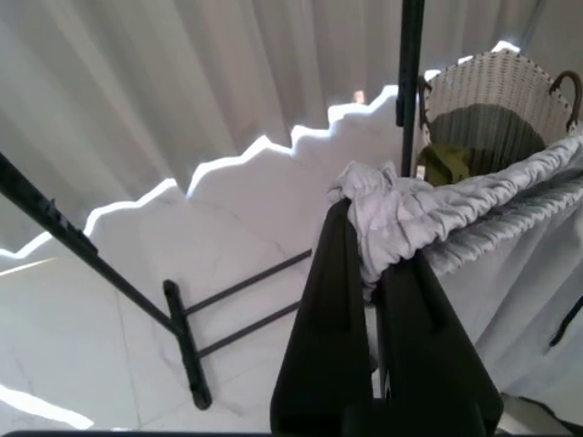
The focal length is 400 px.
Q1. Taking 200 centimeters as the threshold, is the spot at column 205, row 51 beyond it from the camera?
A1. No

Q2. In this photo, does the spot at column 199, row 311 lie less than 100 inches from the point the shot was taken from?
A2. Yes

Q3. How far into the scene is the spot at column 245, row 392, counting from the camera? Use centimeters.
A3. 101.9 centimeters

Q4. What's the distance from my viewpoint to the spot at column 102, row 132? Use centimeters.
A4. 128.5 centimeters

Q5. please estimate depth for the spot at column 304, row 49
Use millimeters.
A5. 1307 millimeters

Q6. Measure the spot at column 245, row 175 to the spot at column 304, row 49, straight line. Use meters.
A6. 0.492 meters

